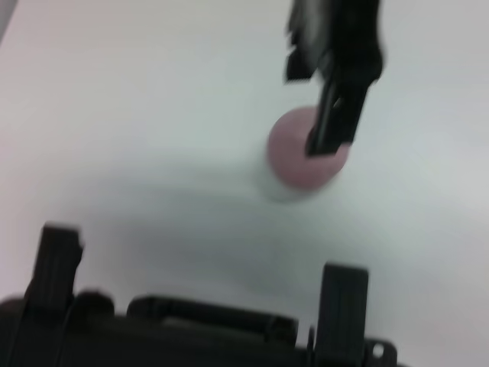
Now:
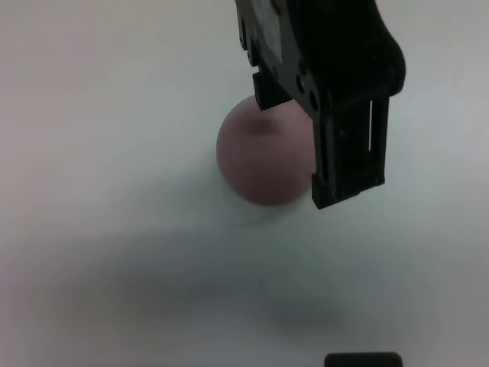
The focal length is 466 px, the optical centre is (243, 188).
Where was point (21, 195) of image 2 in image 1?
[98, 154]
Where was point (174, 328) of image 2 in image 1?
[196, 271]
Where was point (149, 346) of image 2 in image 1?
[175, 280]
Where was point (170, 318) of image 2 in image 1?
[193, 264]
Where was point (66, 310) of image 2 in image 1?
[117, 244]
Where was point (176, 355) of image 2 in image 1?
[195, 290]
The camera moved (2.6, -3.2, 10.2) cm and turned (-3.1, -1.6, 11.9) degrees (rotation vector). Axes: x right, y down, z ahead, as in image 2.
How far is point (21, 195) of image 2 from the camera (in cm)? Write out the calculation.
Same point in image 1: (98, 154)
Lens distortion: small
With the camera's turn undone = (98, 154) rotated by (3.1, 1.6, -11.9) degrees = (105, 158)
Parallax in x = 105 - 21 = 84 px
Pixels from centre = 105 - 243 = -138 px
Depth = (focal length * move right - pixels from centre * move ahead) / parallax = (466 * 2.6 - (-138) * 10.2) / 84 = (1211.6 - (-1407.6)) / 84 = 2619.2 / 84 = 31.2 cm
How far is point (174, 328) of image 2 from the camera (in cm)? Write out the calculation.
Same point in image 1: (196, 271)
Lens distortion: small
With the camera's turn undone = (196, 271) rotated by (3.1, 1.6, -11.9) degrees = (225, 252)
Parallax in y = 252 - 328 = -76 px
Pixels from centre = 252 - 188 = 64 px
Depth = (focal length * move down - pixels from centre * move ahead) / parallax = (466 * (-3.2) - 64 * 10.2) / (-76) = (-1491.2 - 652.8) / (-76) = -2144 / (-76) = 28.2 cm
